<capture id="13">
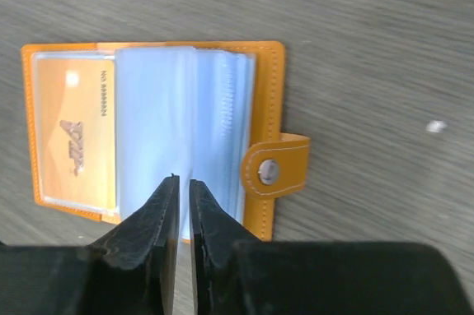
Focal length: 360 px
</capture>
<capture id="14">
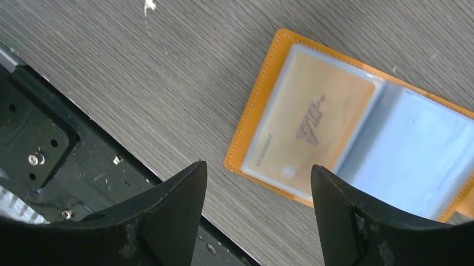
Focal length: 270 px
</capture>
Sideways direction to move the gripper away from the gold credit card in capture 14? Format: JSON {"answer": "left"}
